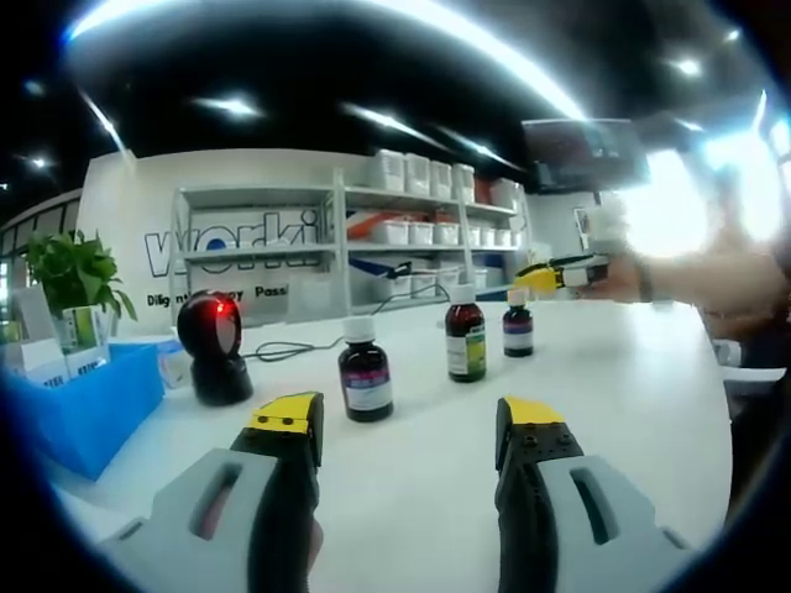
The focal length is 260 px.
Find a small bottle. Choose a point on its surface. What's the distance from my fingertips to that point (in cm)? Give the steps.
Where the fingertips would meet: at (398, 393), depth ≈ 12.4 cm
Small bottle: at (366, 386), depth ≈ 21.8 cm
Ahead = object depth − fingertip depth = 21.8 − 12.4 = 9.4 cm
Right of the fingertips ≈ -3.0 cm
Down from the fingertips ≈ 3.2 cm
Straight-line distance = √(ahead² + right² + down²) = √(9.4² + (-3.0)² + 3.2²) = 10.4 cm
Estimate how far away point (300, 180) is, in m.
2.55
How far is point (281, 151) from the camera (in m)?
2.42
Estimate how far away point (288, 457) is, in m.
0.06
